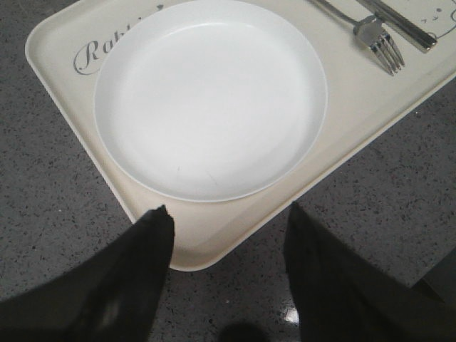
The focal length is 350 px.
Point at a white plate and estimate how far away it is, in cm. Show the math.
Position in the image: (211, 92)
Endpoints: (94, 100), (326, 100)
Size in pixels = 326 - 94 = 232 px
Physical size ≈ 18.4 cm
Distance from the camera = focal length · physical size / size in pixels = 350 · 18.4 / 232 = 27.8 cm
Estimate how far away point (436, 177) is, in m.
0.263
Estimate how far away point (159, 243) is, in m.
0.107
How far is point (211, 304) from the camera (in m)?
0.237
